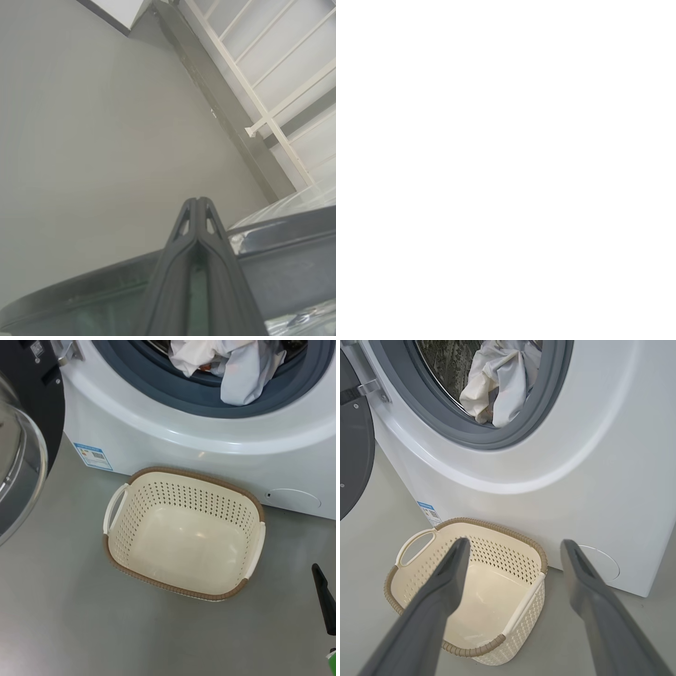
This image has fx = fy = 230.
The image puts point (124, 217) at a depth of 70.9 cm.
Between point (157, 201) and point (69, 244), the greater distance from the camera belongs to point (157, 201).
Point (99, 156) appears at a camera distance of 76.5 cm.
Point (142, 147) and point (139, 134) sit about 6.0 cm from each other.
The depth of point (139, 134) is 88.7 cm.
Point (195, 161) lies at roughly 97.1 cm from the camera.
